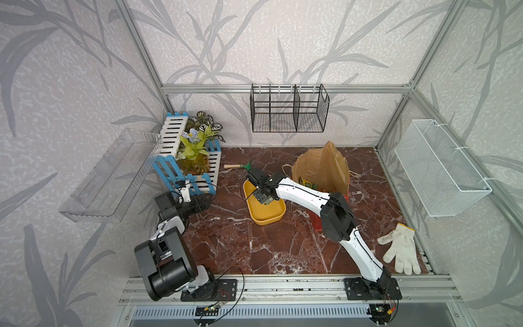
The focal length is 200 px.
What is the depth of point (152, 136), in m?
0.88
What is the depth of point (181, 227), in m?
0.64
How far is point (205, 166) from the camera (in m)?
1.08
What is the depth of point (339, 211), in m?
0.62
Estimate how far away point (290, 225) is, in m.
0.92
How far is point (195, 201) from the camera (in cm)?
80.0
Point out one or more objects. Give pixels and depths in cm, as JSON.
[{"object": "black wire basket", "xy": [273, 108], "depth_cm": 107.5}, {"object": "small green rake", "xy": [248, 166], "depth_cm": 116.1}, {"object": "potted artificial plant", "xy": [194, 158], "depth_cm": 92.3}]
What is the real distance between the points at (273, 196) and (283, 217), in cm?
26.8
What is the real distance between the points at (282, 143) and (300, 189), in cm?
66.1
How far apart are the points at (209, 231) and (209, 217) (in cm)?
6.6
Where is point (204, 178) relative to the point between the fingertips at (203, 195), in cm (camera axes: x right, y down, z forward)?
0.0, -7.2, 2.1
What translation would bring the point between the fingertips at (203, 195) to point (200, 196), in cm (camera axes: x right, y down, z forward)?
2.3, -0.7, -9.0
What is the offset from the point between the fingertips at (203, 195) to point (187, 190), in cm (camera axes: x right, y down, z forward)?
-3.0, -3.5, -9.0
